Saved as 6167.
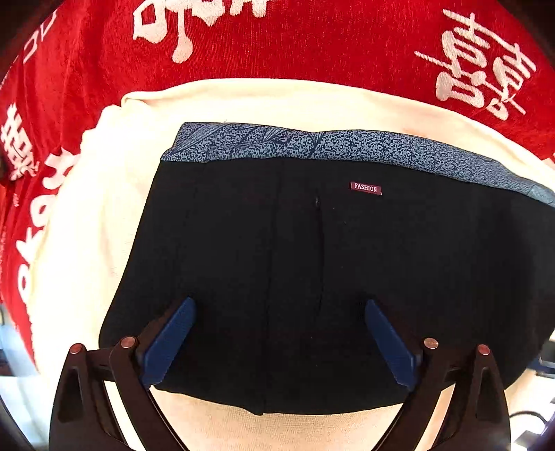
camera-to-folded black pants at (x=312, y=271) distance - 0.133 m
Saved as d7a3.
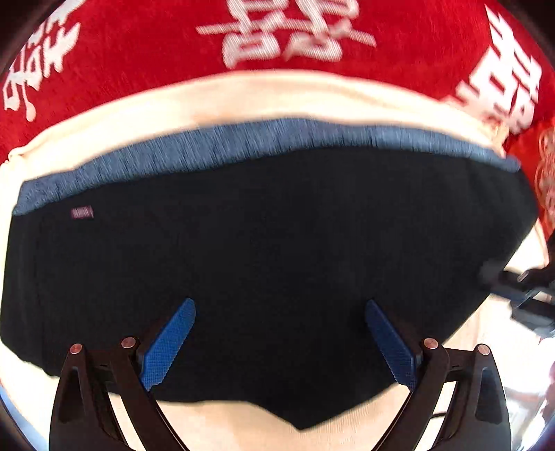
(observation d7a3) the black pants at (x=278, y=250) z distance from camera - 0.138 m
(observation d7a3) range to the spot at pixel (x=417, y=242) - 0.145 m
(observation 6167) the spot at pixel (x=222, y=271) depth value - 0.137 m
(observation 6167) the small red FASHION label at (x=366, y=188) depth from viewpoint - 0.154 m
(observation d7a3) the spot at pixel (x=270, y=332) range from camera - 0.123 m
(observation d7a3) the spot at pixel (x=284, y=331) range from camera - 0.124 m
